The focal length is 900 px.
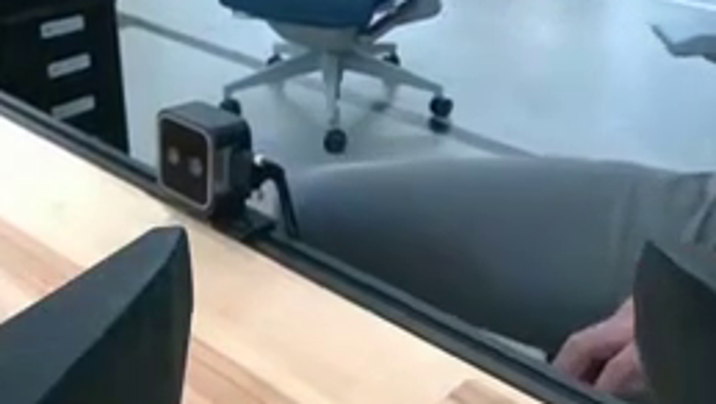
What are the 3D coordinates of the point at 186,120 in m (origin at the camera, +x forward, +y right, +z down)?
(0.455, -0.088, -0.042)

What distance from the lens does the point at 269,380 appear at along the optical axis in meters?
0.363

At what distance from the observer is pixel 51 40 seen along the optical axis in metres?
0.858

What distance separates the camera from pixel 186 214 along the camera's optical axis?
48.4 centimetres

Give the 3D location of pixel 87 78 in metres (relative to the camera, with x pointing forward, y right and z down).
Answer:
(0.902, -0.279, -0.127)

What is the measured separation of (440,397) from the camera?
35.6cm

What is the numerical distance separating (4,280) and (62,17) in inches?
19.92

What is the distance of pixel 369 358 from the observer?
1.235 feet

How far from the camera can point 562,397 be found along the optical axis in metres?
0.356

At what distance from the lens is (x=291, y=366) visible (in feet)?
1.216

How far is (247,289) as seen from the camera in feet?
1.375

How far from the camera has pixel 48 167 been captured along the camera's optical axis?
1.739ft

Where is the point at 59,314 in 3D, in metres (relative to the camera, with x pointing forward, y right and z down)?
(0.081, -0.027, 0.010)
